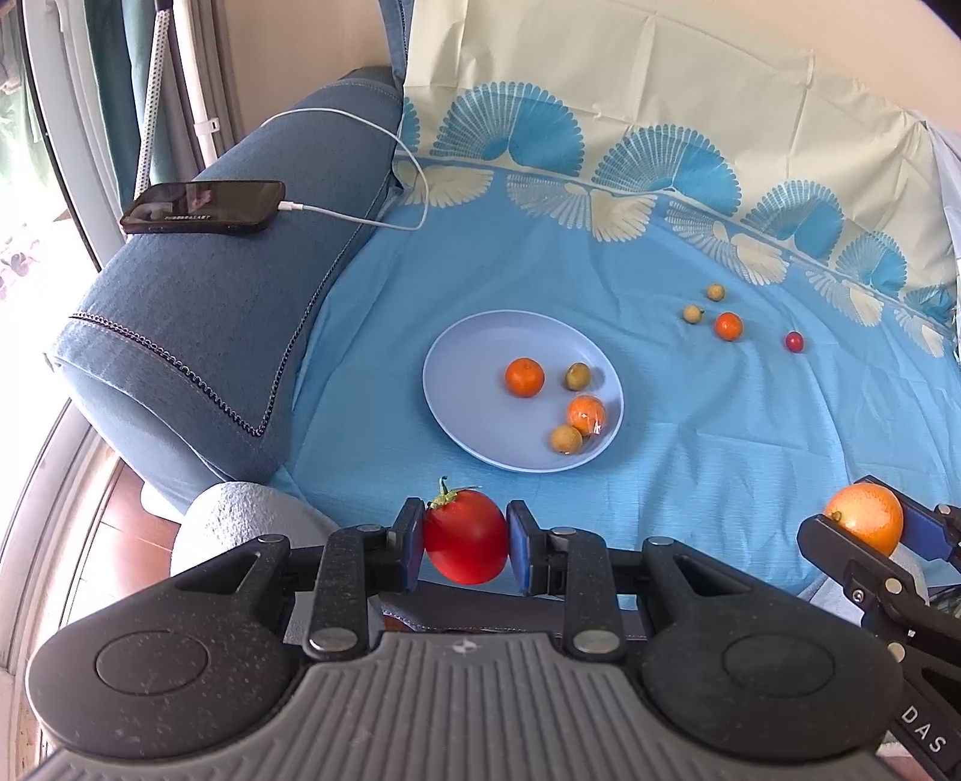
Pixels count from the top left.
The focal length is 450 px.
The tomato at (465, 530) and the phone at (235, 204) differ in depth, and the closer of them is the tomato.
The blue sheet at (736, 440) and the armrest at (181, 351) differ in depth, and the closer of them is the armrest.
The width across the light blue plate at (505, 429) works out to 20 centimetres.
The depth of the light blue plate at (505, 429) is 41 centimetres.
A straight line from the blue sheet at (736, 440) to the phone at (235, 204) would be 56 centimetres long.
